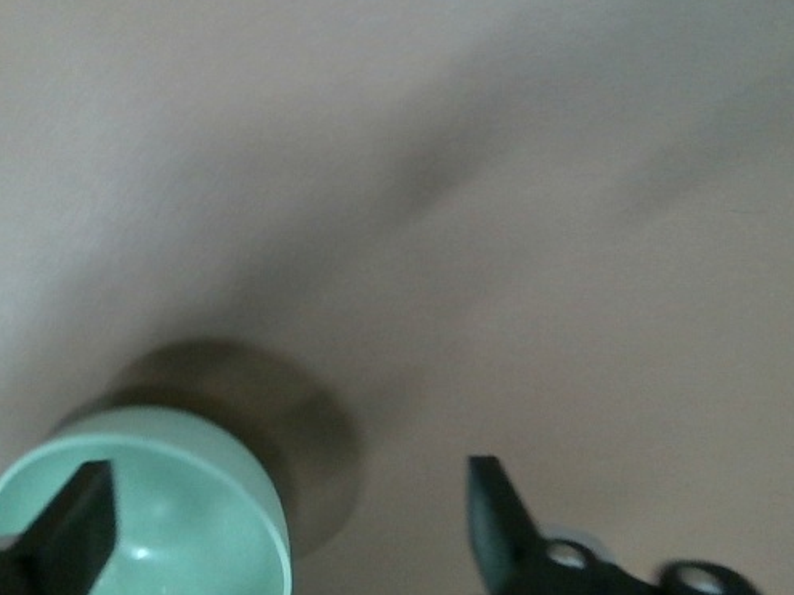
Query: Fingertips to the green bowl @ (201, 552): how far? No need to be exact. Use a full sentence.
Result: The distance from the fingertips to the green bowl @ (201, 552) is 0.18m.
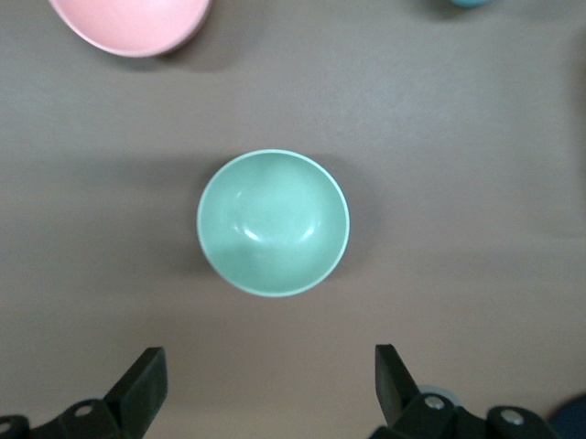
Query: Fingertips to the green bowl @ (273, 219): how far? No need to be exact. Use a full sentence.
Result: The distance from the fingertips to the green bowl @ (273, 219) is 0.20m.
